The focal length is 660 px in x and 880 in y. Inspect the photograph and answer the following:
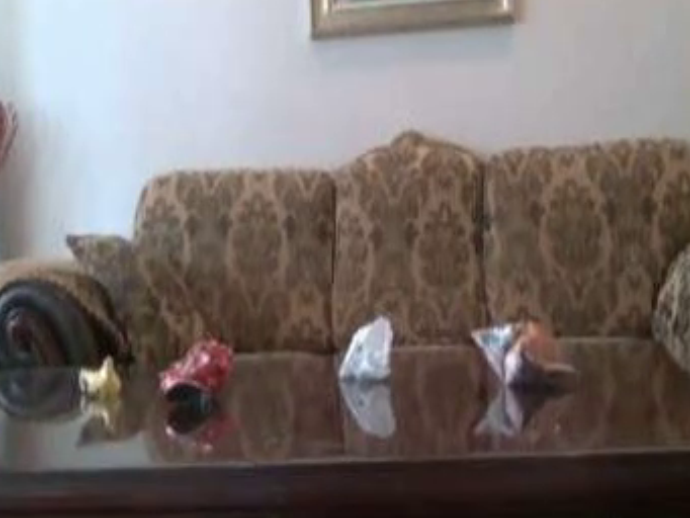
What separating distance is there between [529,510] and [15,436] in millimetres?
470

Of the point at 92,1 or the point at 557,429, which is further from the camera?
the point at 92,1

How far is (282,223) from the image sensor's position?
7.807ft

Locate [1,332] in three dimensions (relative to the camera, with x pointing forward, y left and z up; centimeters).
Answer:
(188.6, 94.8, -15.7)

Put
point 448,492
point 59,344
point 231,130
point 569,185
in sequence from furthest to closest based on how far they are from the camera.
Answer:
point 231,130, point 569,185, point 59,344, point 448,492

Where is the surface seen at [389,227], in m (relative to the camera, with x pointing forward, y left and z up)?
(2.312, -0.161, 0.081)

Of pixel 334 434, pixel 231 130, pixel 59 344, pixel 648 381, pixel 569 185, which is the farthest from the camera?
pixel 231 130

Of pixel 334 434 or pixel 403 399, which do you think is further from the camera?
pixel 403 399

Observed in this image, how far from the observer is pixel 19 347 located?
1.863 meters

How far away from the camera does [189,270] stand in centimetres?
239.3

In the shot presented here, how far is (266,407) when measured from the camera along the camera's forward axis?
2.201 ft

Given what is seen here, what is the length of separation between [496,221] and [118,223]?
1565 millimetres

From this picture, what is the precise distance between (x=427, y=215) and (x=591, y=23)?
89.4 cm

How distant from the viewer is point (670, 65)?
8.026 ft

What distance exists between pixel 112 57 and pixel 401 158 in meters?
1.298

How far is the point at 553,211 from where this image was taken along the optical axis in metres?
2.180

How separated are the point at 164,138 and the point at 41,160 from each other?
0.544 meters

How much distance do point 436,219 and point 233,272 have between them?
0.726m

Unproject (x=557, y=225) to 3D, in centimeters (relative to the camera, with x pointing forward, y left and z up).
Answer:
(216.5, -71.6, 8.4)

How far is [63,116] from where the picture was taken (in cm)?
287.3

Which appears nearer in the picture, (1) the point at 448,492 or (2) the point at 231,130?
(1) the point at 448,492

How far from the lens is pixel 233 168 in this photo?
249.2cm

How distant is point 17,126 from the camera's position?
2907 mm
